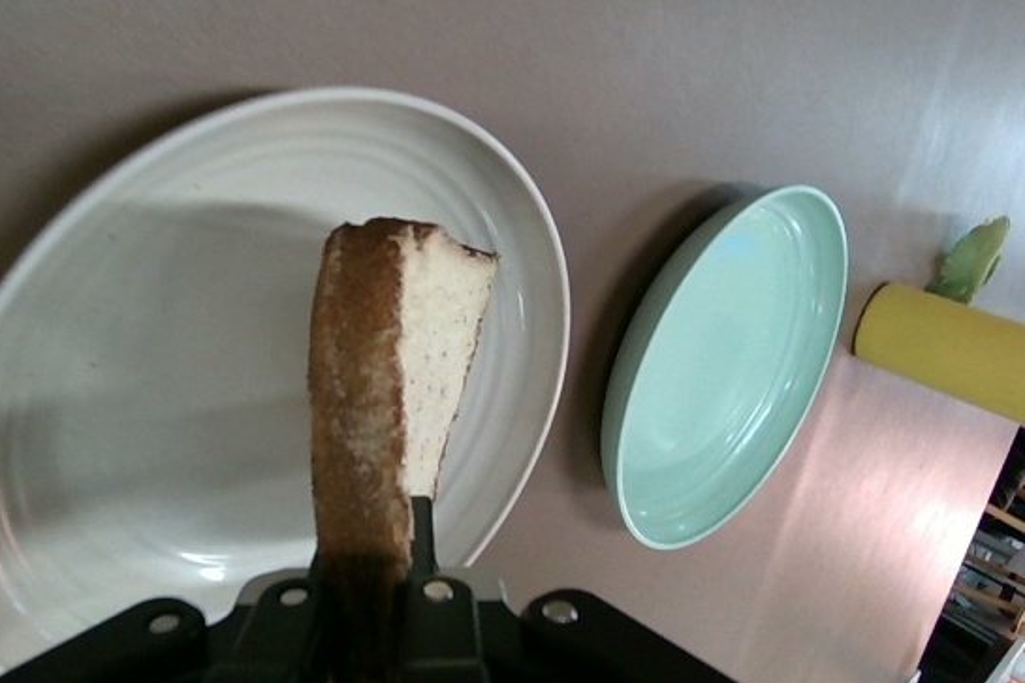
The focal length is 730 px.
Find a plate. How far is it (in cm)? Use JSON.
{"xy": [726, 349], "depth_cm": 40.4}
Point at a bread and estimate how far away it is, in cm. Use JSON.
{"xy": [399, 292], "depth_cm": 12.5}
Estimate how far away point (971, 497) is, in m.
1.01
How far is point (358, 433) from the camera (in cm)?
11.7
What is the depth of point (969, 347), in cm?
47.1
